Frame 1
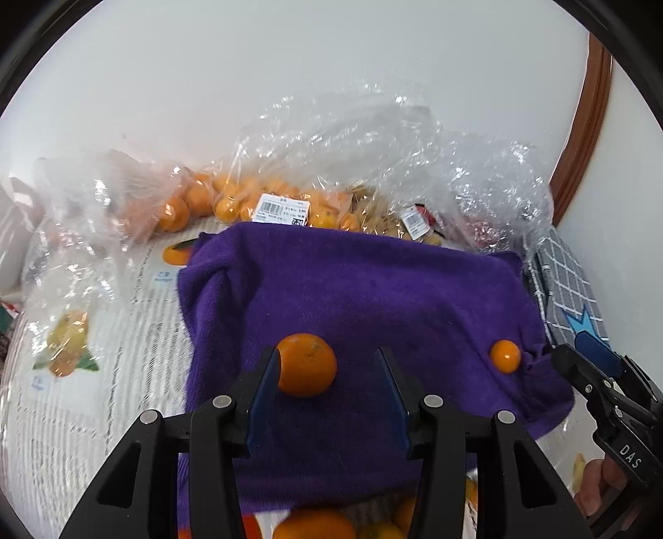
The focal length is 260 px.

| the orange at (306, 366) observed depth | 145 millimeters. |
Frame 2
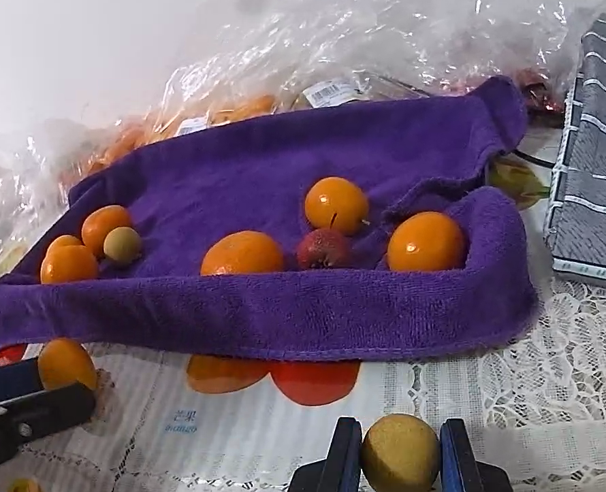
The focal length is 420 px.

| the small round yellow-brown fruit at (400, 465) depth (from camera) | 94 millimeters. |
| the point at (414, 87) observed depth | 334 millimeters. |
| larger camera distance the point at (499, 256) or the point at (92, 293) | The point at (92, 293). |
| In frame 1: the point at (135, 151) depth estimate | 250 millimeters. |
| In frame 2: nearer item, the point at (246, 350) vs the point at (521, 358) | The point at (521, 358). |
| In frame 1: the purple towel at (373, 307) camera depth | 225 millimeters. |
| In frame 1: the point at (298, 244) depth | 230 millimeters. |
